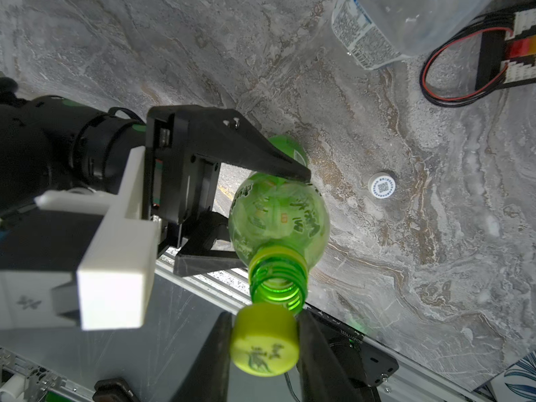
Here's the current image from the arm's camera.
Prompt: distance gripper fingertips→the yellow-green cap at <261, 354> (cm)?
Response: 1.4 cm

